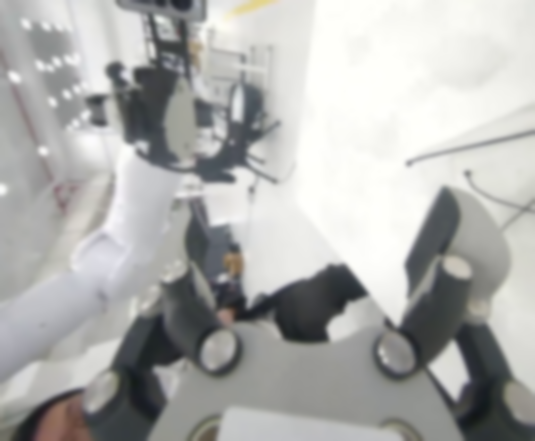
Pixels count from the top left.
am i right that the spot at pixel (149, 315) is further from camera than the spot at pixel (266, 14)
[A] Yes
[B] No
B
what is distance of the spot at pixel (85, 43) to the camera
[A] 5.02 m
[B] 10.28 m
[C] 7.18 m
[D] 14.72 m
A
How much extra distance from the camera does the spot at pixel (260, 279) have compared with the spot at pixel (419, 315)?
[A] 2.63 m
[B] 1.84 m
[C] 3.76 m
C
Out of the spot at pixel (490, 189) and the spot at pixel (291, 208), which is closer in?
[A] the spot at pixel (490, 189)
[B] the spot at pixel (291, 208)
A
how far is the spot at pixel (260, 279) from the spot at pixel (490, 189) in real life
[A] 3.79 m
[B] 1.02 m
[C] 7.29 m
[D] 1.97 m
A
